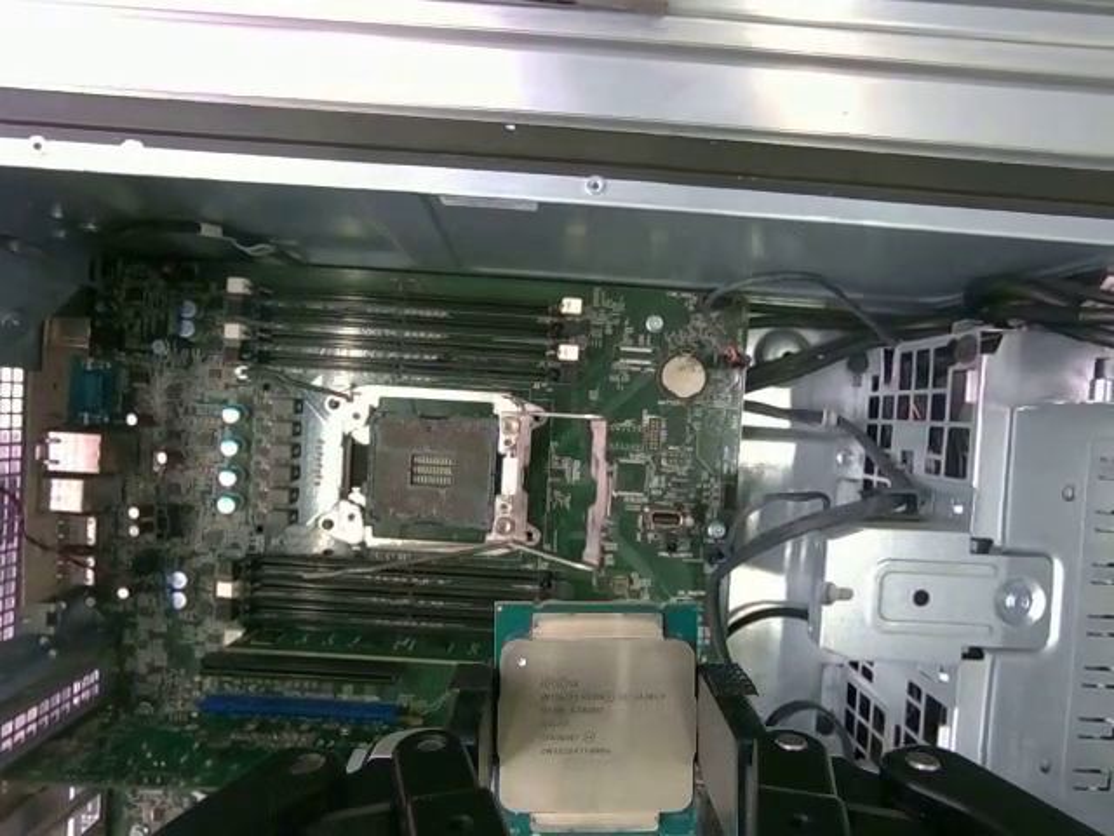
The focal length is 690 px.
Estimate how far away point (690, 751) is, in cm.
14.6
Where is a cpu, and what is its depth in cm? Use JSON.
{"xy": [596, 714], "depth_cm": 14.5}
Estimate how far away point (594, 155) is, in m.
0.173
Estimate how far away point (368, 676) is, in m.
0.324
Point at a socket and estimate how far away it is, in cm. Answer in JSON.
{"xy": [430, 471], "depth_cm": 32.0}
